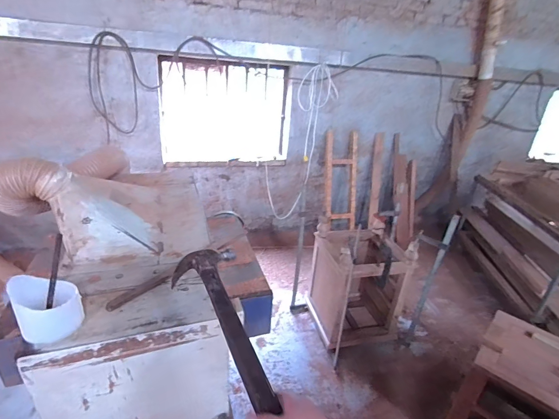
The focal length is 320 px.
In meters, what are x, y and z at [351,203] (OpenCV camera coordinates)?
(0.624, -0.049, 2.775)

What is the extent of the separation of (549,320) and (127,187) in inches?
80.19

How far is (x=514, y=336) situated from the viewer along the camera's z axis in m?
1.214

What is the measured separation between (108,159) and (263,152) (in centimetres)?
160.7

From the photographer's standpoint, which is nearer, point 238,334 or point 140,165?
point 238,334

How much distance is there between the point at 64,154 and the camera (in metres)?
2.184

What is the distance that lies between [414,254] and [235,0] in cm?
189.5

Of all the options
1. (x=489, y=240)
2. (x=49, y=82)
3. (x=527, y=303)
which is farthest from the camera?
(x=489, y=240)

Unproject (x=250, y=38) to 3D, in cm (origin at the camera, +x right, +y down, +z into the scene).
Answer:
(-19.7, -116.0, 220.4)

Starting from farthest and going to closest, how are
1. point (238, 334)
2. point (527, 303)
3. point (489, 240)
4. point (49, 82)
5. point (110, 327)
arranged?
point (489, 240) → point (49, 82) → point (527, 303) → point (110, 327) → point (238, 334)

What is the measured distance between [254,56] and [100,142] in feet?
3.946

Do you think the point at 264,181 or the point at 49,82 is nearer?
the point at 49,82

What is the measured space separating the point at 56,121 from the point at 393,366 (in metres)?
2.497

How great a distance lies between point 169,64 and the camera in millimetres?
2143

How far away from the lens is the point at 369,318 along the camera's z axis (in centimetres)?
185.2

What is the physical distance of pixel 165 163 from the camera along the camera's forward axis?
2421 mm

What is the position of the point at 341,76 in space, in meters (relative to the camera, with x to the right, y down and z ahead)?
(0.468, -1.012, 2.458)

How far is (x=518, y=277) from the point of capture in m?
1.975

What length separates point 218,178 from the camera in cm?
253.8

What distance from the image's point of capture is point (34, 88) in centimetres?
197.4

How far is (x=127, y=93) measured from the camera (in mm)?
2099

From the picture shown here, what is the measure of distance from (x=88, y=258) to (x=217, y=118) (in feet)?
6.265

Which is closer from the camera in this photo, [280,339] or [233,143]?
[280,339]
